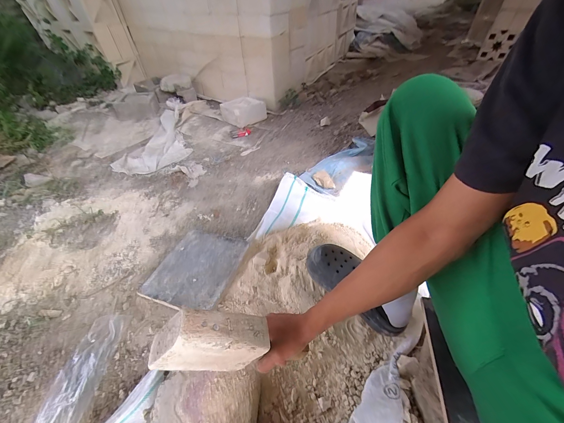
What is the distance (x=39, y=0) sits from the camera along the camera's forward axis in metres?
1.290

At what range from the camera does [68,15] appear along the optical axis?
1.333 metres

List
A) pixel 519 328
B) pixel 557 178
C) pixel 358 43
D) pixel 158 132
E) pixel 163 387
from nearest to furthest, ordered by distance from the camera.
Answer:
pixel 557 178
pixel 519 328
pixel 163 387
pixel 158 132
pixel 358 43

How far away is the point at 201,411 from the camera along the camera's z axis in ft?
1.428

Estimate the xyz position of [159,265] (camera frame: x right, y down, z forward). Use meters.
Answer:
(-0.367, 0.162, 0.716)

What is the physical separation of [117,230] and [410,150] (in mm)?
905

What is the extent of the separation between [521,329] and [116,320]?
77.9 centimetres

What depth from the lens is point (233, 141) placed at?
124.7cm

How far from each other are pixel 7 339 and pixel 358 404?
2.655ft

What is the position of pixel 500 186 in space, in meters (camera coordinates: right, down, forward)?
(0.232, -0.026, 0.254)

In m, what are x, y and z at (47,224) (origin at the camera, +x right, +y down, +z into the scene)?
(-0.814, 0.046, 0.828)

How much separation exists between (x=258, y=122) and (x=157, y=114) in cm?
65.0

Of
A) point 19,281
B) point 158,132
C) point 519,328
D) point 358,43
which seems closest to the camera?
point 519,328

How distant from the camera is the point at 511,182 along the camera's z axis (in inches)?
9.66

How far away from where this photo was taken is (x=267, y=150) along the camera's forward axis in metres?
1.169

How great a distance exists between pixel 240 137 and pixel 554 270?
1.235 meters

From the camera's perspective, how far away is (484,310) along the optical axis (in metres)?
0.303

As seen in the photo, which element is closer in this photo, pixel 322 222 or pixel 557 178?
pixel 557 178

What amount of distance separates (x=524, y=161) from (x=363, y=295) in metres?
0.248

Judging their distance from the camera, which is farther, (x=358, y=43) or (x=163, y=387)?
(x=358, y=43)

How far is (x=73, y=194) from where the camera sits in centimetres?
95.5

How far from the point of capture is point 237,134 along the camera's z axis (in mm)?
1298

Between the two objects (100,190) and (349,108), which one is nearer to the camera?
(100,190)
